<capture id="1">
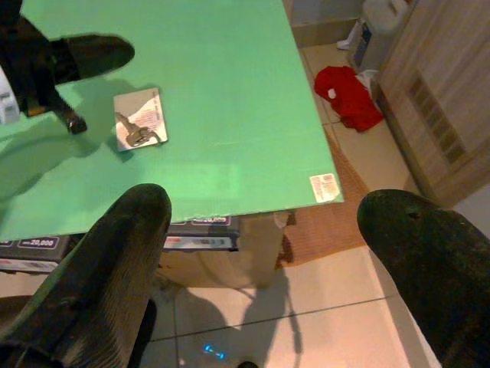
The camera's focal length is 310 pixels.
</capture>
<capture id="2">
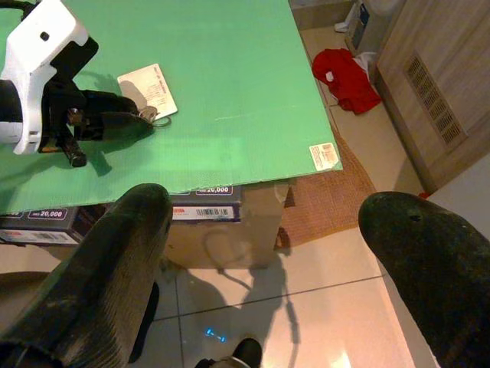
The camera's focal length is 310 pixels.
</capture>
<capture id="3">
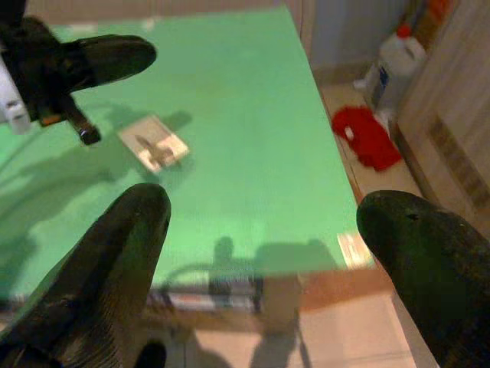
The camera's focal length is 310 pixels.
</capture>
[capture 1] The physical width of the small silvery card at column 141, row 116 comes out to 51 mm.
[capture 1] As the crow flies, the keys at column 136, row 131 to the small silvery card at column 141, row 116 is 21 mm.
